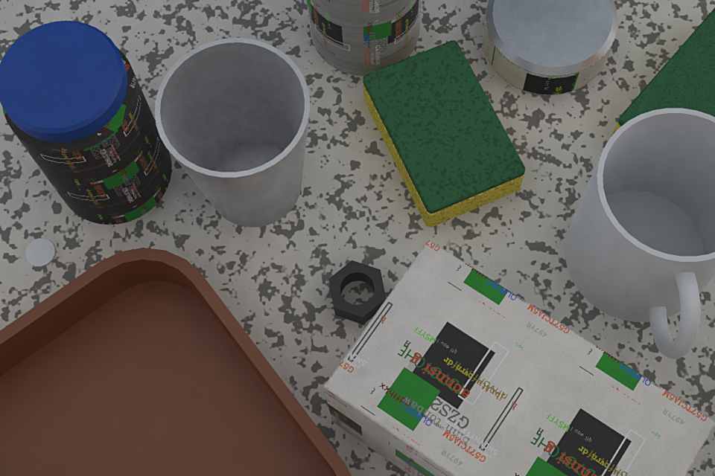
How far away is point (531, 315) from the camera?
0.582 meters

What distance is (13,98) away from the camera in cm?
59.0

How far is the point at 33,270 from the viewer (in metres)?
0.701

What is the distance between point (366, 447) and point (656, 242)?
22.1 centimetres

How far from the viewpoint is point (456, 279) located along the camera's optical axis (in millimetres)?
590

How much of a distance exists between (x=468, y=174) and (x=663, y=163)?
0.117 meters

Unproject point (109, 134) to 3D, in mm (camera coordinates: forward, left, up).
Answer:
(603, 135, 56)

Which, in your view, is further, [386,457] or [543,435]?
[386,457]

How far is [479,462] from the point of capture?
557mm

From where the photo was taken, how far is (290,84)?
0.637 m

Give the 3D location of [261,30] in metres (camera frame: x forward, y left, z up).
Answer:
(0.756, 0.066, 0.142)

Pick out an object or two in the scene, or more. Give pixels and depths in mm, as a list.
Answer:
- coin [40,252]: 703 mm
- jar [85,121]: 585 mm

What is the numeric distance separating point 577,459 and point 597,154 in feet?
0.774

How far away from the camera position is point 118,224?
0.710 meters

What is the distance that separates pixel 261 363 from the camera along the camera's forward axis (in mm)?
631

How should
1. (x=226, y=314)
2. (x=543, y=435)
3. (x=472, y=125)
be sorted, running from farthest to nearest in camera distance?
(x=472, y=125) > (x=226, y=314) > (x=543, y=435)

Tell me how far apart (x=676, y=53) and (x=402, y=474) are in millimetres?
316

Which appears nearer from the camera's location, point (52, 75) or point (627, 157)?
point (52, 75)
